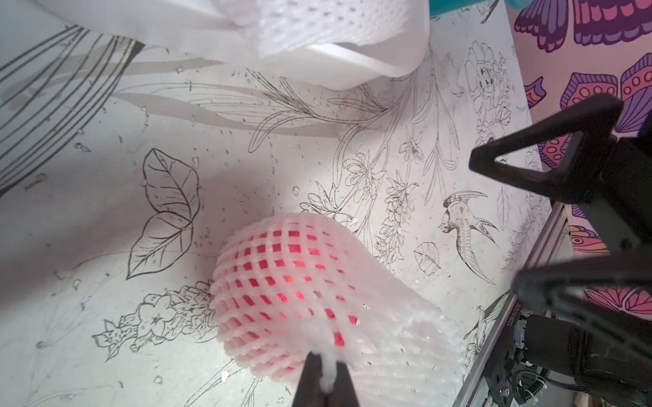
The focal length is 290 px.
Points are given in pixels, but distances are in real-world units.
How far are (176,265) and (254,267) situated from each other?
61 millimetres

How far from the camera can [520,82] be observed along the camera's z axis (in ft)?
1.606

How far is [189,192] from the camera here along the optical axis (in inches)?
6.73

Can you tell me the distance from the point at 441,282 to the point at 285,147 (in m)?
0.225

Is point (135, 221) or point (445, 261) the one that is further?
point (445, 261)

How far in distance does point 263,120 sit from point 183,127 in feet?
0.170

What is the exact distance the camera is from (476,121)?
0.387 m

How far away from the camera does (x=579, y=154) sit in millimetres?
180

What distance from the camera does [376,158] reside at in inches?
10.52

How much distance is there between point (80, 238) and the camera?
0.461 feet

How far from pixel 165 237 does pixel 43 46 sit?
0.330 ft

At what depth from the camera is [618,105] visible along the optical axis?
0.162 meters

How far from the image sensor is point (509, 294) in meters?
0.422

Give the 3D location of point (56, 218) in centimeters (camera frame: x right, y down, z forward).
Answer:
(-12.6, 0.7, 13.6)

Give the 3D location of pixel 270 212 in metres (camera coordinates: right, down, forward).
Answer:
(-0.039, 0.006, 0.201)

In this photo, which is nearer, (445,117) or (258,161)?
(258,161)

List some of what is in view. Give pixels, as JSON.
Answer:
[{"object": "net", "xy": [401, 345]}]

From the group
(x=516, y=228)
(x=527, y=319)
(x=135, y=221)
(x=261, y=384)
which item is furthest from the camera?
(x=516, y=228)
